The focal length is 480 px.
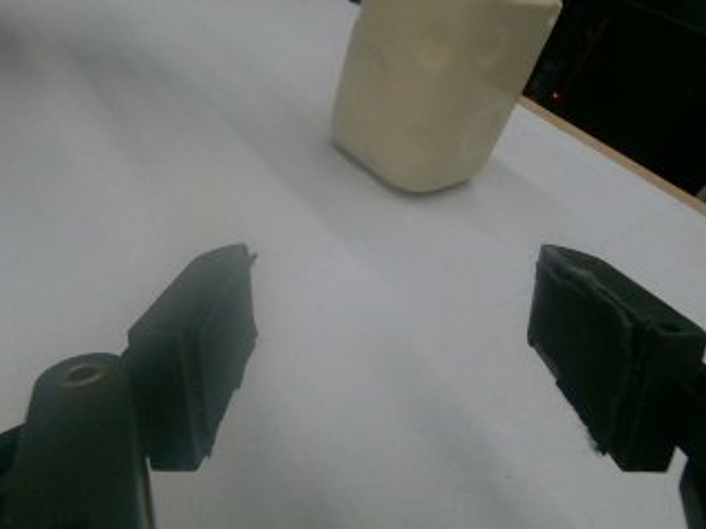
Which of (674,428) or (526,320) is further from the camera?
(526,320)

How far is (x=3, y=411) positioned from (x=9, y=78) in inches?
8.20

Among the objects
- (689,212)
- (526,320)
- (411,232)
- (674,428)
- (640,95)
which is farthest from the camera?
(640,95)

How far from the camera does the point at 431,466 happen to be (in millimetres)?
149

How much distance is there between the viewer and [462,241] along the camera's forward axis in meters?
0.25

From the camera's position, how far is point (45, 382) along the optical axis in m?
0.06

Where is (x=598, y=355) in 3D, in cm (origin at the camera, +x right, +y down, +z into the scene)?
(4.1, 1.5, 8.0)

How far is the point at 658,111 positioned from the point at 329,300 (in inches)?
64.72

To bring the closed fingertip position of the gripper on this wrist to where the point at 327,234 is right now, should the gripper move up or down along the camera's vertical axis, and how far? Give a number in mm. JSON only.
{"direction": "up", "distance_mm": 20}

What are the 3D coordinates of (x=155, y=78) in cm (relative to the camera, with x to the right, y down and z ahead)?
(-12.4, -11.7, 29.9)

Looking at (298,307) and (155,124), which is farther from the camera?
(155,124)

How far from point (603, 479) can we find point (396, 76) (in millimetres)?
192

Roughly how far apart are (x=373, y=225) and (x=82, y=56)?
0.22m

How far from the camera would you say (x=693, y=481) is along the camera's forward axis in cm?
6.7

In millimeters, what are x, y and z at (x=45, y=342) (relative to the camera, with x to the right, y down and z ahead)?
(-94, 24, 145)

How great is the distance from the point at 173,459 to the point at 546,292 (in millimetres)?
74

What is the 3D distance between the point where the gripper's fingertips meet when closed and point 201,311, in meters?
0.05

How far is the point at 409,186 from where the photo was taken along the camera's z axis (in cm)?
26.0

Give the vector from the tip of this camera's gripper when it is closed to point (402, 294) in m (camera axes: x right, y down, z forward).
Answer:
(0.012, 0.006, 0.093)

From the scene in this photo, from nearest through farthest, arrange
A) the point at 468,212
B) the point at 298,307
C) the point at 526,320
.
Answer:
1. the point at 298,307
2. the point at 526,320
3. the point at 468,212

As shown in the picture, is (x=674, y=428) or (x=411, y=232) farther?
(x=411, y=232)

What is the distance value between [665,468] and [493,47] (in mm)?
194

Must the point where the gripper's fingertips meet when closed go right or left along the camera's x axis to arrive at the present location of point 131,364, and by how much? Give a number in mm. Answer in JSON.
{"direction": "left", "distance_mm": 41}

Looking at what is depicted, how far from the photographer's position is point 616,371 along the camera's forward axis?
7.5 cm

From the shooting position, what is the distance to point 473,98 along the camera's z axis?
0.764 ft

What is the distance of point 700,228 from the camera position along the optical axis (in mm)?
351

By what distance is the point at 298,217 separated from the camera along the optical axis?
22.8 cm
